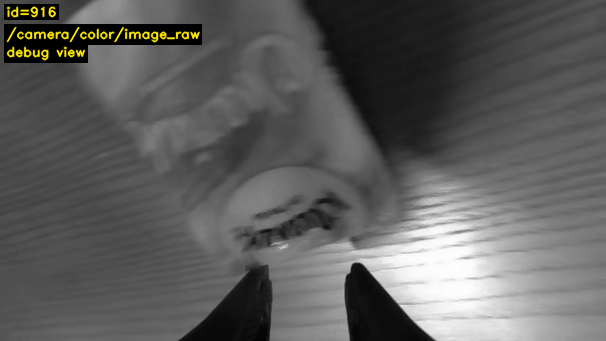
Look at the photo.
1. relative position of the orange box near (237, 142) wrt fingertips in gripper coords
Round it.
Left 2 centimetres, up 5 centimetres, back 0 centimetres
